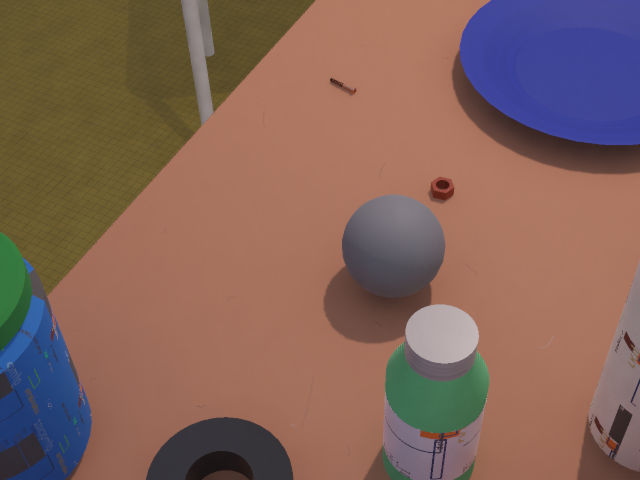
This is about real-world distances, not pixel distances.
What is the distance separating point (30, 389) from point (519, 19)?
1.478ft

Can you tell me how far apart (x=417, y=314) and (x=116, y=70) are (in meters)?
1.916

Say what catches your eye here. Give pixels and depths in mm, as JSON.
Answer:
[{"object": "ball", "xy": [393, 246], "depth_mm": 487}]

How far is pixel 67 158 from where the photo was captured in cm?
198.9

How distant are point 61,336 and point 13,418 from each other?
4.6 cm

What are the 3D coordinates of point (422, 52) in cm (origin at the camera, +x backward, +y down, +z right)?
(-67.8, -13.6, 7.4)

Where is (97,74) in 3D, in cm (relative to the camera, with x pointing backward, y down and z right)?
(-217.9, -38.5, -51.8)

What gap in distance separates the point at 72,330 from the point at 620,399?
11.42 inches

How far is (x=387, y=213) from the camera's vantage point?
0.494 m

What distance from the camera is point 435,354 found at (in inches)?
14.89

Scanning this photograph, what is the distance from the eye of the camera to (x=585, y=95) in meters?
0.634

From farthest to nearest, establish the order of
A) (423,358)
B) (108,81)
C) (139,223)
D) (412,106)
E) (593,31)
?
1. (108,81)
2. (593,31)
3. (412,106)
4. (139,223)
5. (423,358)

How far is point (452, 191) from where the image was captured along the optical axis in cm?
57.6

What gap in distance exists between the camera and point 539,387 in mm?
485

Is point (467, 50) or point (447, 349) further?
point (467, 50)

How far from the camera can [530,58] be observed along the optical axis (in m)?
0.663

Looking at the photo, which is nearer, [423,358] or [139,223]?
[423,358]

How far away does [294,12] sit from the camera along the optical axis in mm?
2322
